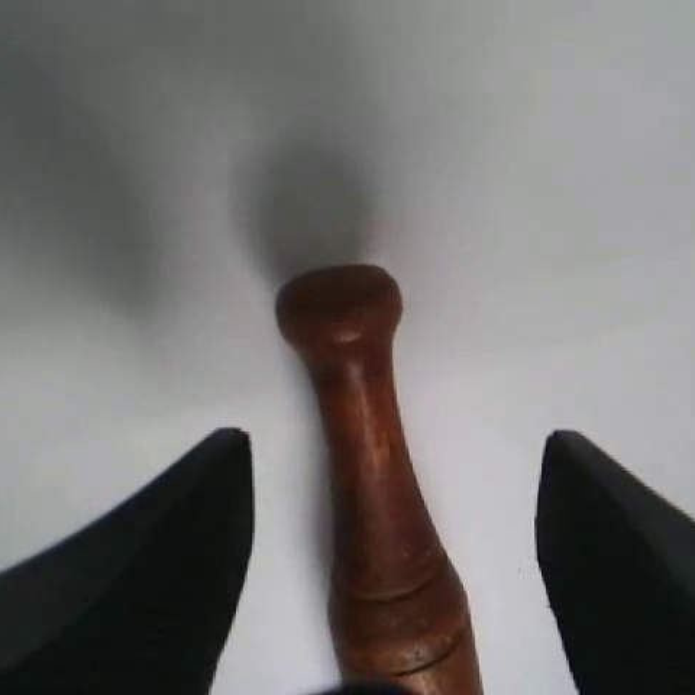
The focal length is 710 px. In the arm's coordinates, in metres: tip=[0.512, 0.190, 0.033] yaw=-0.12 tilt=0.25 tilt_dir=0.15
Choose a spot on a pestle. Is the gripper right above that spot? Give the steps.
Pestle: at (377, 507)
Going straight down, the gripper lands at: (367, 457)
Error right in the image ≈ 0.001 m
Error up in the image ≈ -0.011 m
Image right, in the arm's axes = (cos(yaw), sin(yaw)) = (cos(-0.12), sin(-0.12)) = (0.993, -0.120)
Image up, in the arm's axes = (-sin(yaw), cos(yaw)) = (0.120, 0.993)
Move = error right × image right + error up × image up = 0.001 × (0.993, -0.120) + (-0.011) × (0.120, 0.993) = (0.000, -0.011) m
Goal = tip + move = (0.512, 0.190) + (0.000, -0.011) = (0.512, 0.179) m
Length of the move = √(0.000² + (-0.011)²) = 0.011 m
Lined up (within 0.02 m)? 0.011 < 0.02, so yes
